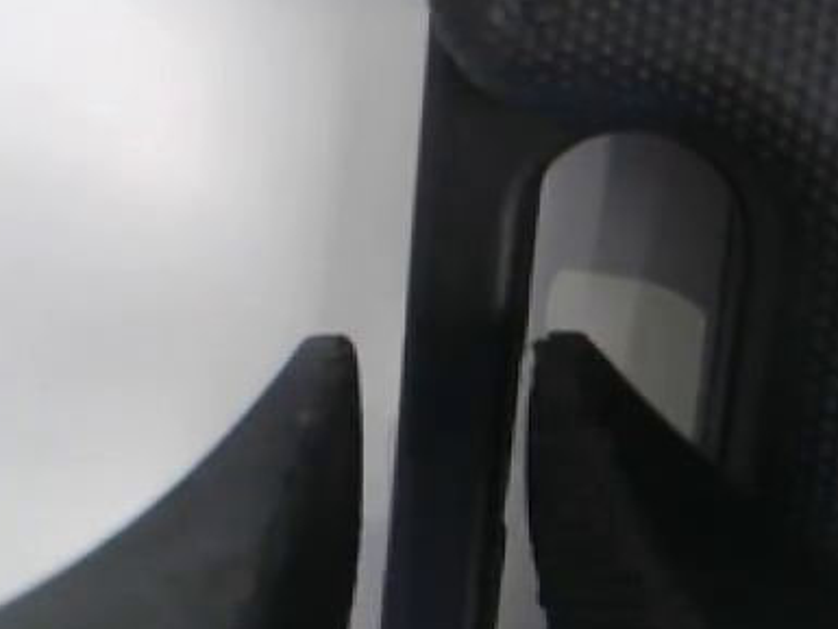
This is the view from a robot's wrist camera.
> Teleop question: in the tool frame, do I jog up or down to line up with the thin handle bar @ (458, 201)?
The gripper should go up.
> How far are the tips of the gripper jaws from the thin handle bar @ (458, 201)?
That's about 0.029 meters.
